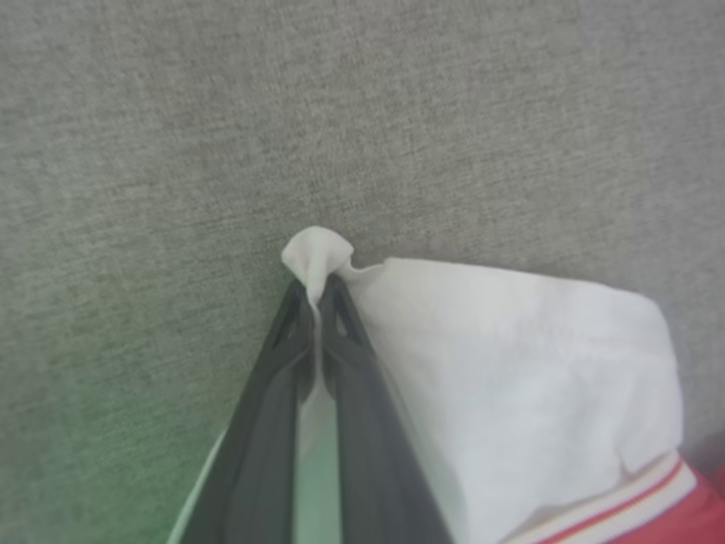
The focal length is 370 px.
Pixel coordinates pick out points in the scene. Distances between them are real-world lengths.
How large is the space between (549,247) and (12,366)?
128 millimetres

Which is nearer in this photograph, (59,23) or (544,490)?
(59,23)

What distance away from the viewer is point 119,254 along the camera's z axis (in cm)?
7.6

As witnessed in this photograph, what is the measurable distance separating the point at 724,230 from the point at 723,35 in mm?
56

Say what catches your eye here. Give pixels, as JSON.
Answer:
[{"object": "white sleeve", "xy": [497, 356]}]

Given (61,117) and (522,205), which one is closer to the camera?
(61,117)

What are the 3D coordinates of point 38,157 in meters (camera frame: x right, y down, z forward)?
(-0.068, -0.024, 0.071)

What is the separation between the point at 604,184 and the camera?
9.8 centimetres

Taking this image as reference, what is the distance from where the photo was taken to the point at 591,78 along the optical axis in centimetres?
9.4

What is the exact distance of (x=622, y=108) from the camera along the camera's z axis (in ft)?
0.317

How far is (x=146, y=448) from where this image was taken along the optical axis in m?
0.082

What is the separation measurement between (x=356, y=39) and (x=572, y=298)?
0.268 feet

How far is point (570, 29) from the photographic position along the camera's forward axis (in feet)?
0.301

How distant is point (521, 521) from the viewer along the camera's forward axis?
0.100 m

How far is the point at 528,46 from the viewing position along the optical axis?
9.0 centimetres

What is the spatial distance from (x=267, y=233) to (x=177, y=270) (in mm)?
21

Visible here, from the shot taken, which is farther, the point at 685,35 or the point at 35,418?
the point at 685,35

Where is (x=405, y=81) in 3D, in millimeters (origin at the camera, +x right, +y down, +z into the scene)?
(10, -44, 85)
